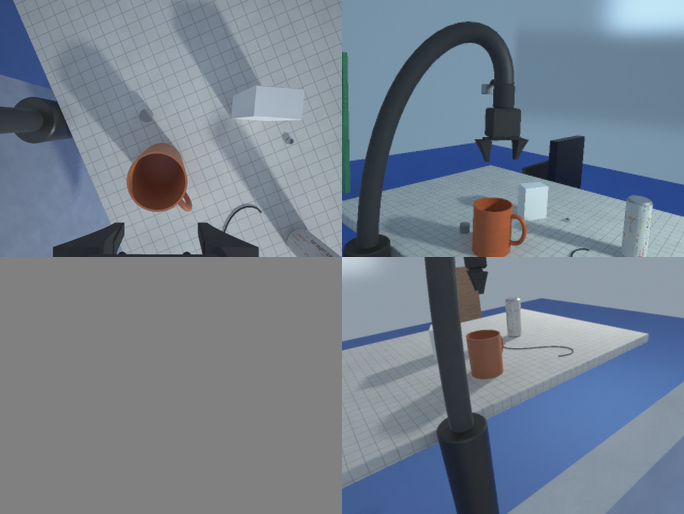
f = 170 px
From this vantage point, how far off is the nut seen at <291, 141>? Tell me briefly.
Close to 33.6 cm.

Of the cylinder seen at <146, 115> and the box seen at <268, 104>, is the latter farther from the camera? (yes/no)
no

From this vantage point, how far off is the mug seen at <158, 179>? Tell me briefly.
Its depth is about 34.0 cm.

